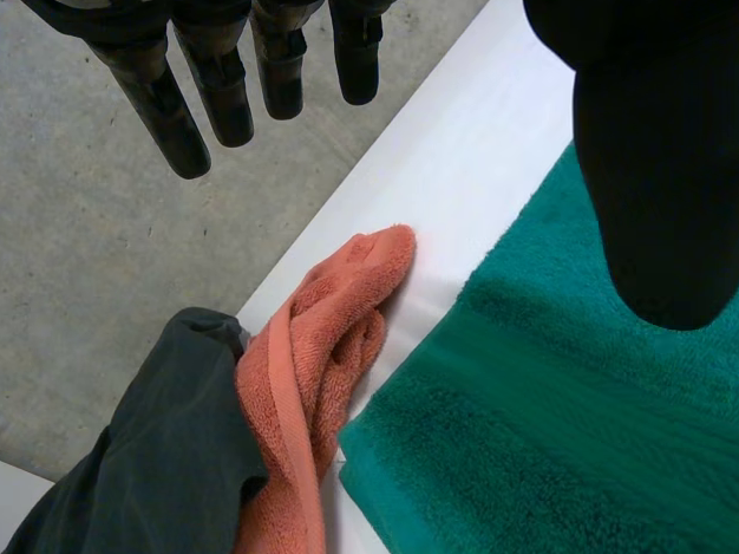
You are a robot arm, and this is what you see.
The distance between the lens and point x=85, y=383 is 0.576 m.
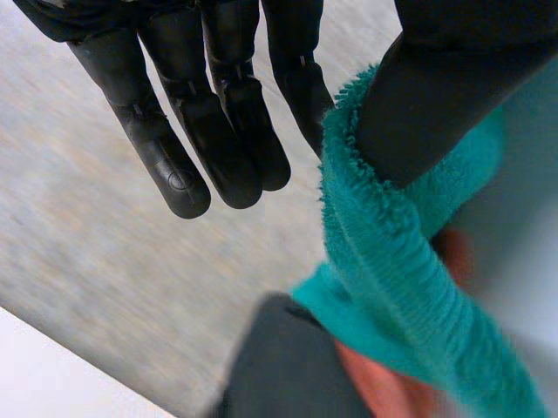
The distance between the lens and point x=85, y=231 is 0.569 m.
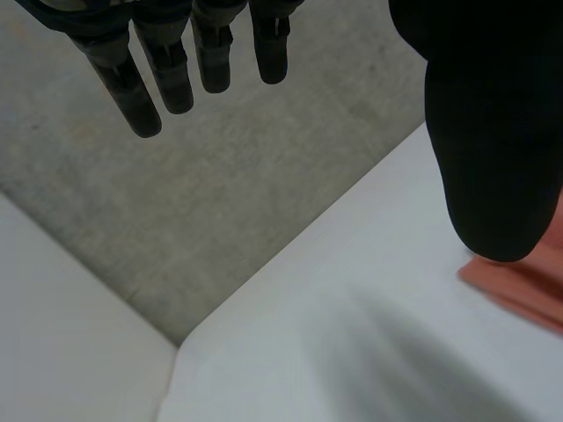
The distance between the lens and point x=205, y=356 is 0.557 m.
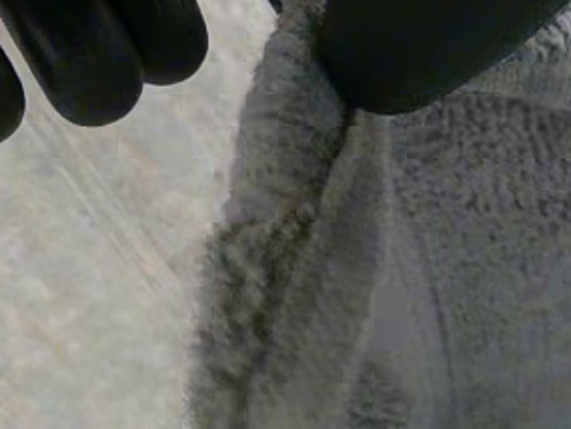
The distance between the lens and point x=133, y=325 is 0.684 m.
